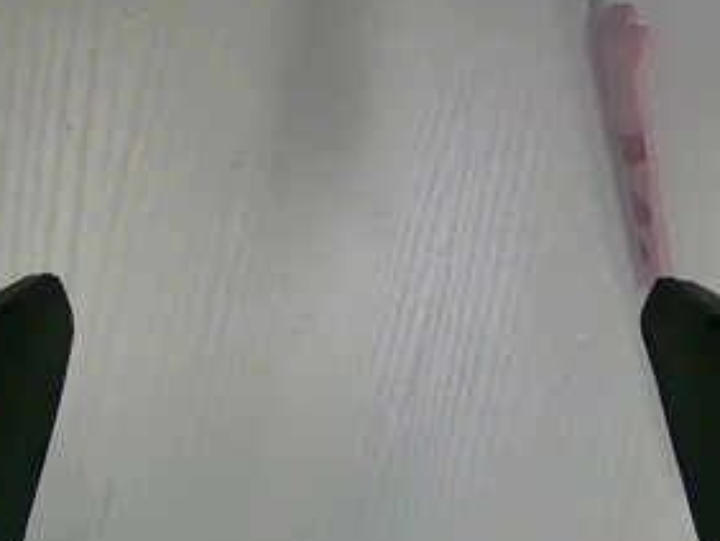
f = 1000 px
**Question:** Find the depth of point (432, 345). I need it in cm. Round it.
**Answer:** Its depth is about 33 cm.

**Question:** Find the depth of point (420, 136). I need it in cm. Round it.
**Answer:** Its depth is about 31 cm.

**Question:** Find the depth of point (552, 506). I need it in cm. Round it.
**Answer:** Its depth is about 35 cm.

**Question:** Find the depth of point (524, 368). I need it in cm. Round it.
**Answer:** Its depth is about 34 cm.

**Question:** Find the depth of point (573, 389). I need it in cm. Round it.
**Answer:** Its depth is about 34 cm.

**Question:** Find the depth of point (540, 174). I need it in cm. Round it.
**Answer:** Its depth is about 32 cm.

